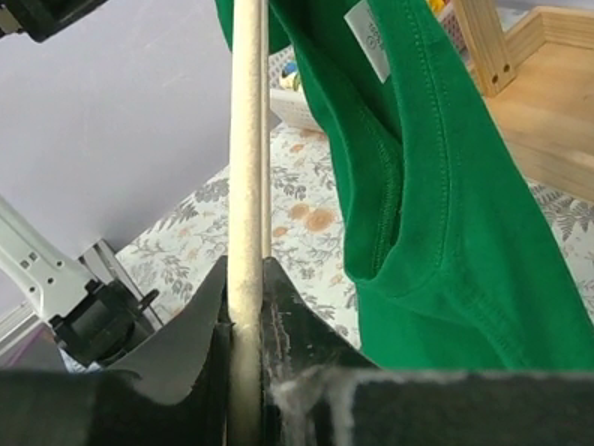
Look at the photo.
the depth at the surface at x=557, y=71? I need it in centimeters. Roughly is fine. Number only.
76

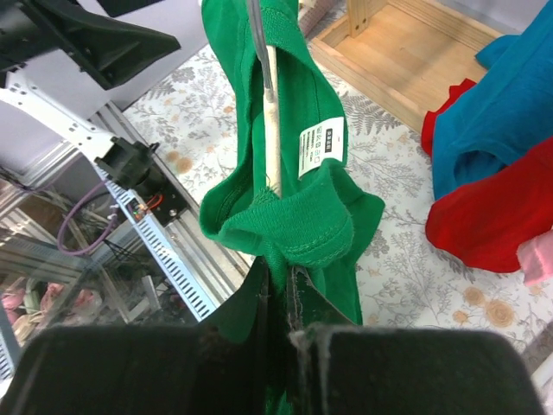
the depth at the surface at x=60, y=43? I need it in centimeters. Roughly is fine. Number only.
29

